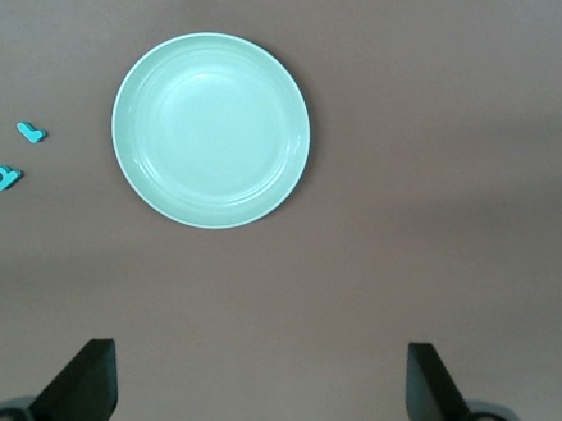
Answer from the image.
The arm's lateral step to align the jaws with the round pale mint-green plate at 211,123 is 3 in to the left.
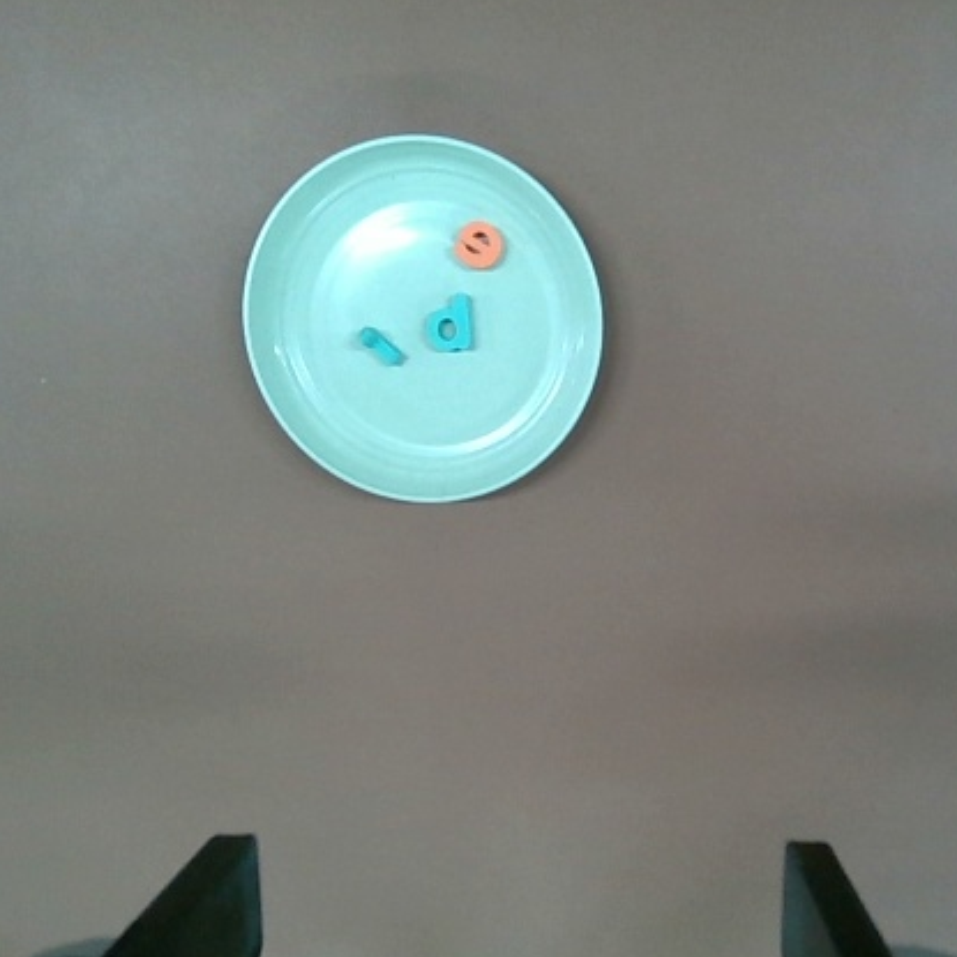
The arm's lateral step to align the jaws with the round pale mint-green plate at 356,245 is 5 in to the left.
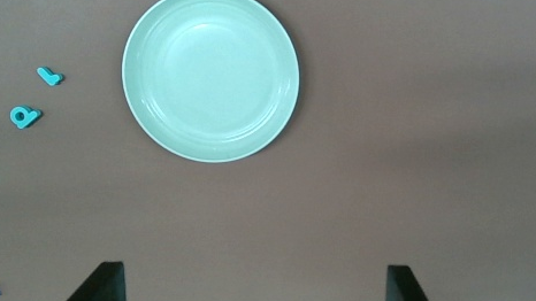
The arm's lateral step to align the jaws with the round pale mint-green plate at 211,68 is 3 in to the left.
